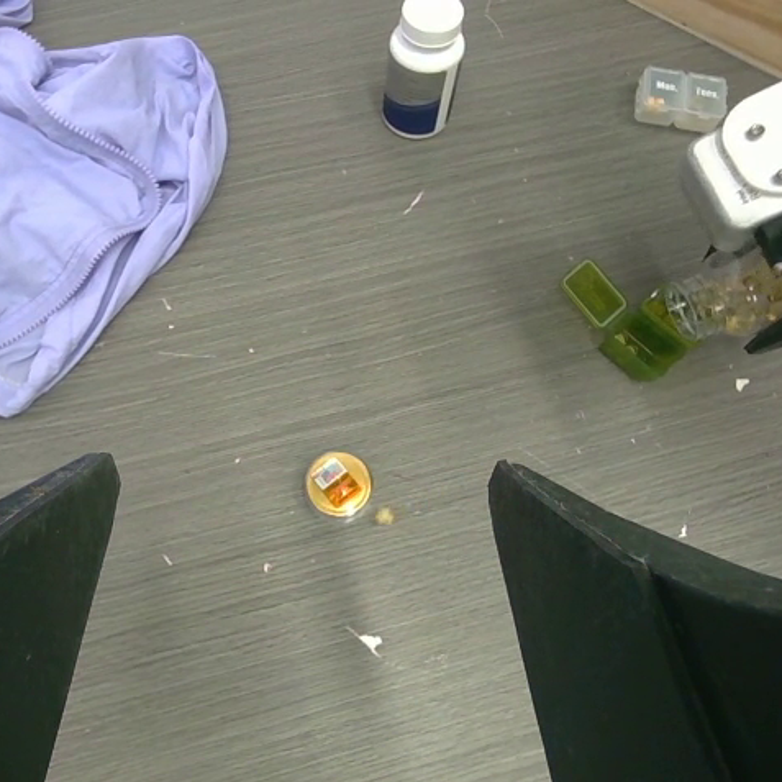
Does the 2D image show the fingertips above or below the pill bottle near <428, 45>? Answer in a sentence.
The fingertips appear below the pill bottle near <428, 45> in the 2D image.
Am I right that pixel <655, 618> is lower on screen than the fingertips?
Yes.
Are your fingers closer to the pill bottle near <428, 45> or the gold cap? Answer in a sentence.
The answer is the gold cap.
